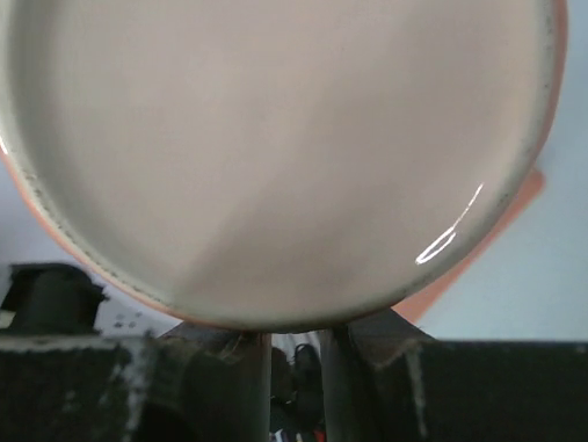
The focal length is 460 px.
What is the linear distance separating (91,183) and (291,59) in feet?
0.122

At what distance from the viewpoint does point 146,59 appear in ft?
0.217

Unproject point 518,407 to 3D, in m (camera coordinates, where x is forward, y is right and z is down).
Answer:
(0.031, 0.015, 0.013)

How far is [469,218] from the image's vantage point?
3.01 inches

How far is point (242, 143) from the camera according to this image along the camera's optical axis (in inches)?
2.79

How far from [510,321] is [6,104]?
52.8 cm

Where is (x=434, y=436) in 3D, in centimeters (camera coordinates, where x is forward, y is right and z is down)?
(3.0, 0.9, 1.4)

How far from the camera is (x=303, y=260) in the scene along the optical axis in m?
0.078

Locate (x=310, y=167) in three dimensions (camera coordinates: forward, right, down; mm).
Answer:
(73, 3, -9)

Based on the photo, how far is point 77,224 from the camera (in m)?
0.073

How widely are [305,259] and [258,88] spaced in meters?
0.029

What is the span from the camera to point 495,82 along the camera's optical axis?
0.069m

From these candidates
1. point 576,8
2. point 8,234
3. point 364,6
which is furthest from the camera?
point 8,234

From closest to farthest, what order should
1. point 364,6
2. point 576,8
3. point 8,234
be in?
point 364,6 < point 576,8 < point 8,234

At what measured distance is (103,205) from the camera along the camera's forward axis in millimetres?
74

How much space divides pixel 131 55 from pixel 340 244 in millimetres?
44

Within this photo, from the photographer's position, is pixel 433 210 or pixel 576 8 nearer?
pixel 433 210

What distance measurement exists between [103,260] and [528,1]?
7.7 centimetres

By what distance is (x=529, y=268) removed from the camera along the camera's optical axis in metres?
0.507

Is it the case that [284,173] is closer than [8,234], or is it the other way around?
[284,173]

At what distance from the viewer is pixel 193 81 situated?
0.221 ft

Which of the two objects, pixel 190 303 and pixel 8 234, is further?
pixel 8 234

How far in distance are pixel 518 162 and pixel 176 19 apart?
58mm
